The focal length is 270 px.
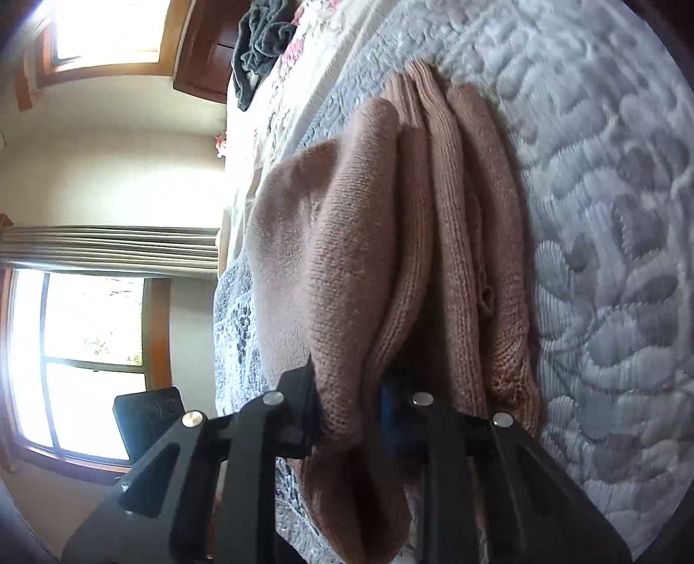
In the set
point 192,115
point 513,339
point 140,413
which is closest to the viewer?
point 513,339

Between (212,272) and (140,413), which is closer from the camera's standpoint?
(140,413)

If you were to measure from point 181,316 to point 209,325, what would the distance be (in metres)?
0.19

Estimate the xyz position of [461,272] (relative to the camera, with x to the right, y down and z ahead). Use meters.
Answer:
(0.049, -0.005, 0.108)

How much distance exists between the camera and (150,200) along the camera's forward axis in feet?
4.56

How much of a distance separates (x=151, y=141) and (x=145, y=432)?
7.576 feet

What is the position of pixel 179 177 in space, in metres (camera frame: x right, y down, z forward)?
(-1.250, -0.791, 1.572)

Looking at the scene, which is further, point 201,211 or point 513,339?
point 201,211

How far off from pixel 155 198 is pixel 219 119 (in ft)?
2.55

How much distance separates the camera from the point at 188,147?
1670 millimetres

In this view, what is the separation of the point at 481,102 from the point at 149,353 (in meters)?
1.85

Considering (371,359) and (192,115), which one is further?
(192,115)

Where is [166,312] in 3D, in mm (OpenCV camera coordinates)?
(-1150, 181, 1398)

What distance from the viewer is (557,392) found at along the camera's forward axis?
8.4cm

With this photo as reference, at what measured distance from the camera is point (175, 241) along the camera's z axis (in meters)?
1.37

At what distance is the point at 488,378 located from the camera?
103 mm

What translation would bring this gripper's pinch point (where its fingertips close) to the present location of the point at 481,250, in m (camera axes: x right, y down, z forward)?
(0.062, -0.052, -0.015)

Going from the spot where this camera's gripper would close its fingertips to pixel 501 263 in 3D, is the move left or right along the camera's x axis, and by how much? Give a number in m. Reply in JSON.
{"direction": "right", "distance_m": 0.070}

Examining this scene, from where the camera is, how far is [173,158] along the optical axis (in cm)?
157.8

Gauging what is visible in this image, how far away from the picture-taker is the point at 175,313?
55.65 inches

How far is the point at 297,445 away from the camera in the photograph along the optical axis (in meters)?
0.07

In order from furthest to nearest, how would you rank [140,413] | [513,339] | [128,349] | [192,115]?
[192,115]
[128,349]
[140,413]
[513,339]

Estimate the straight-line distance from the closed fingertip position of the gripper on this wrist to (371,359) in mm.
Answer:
29

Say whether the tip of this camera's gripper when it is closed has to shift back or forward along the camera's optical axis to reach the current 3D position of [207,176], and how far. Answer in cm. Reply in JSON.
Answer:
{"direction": "forward", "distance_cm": 157.5}

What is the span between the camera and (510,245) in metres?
0.11

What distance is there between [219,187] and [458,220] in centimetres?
202.6

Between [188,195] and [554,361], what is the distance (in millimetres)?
2026
